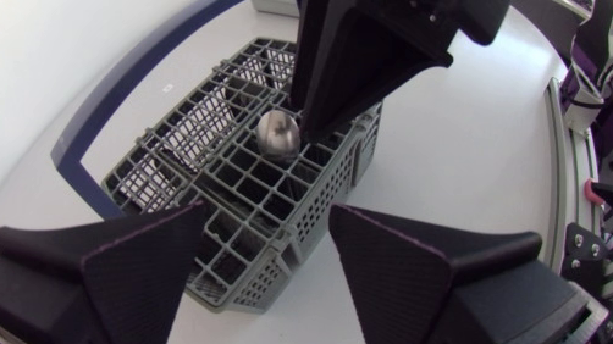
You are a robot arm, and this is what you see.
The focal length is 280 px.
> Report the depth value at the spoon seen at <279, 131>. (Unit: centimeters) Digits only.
17.0
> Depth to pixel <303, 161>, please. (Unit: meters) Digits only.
0.180
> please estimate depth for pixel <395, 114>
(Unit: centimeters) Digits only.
34.6
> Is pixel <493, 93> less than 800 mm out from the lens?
yep
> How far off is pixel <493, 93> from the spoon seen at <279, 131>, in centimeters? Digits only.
37.7
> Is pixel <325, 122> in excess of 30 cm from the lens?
nope
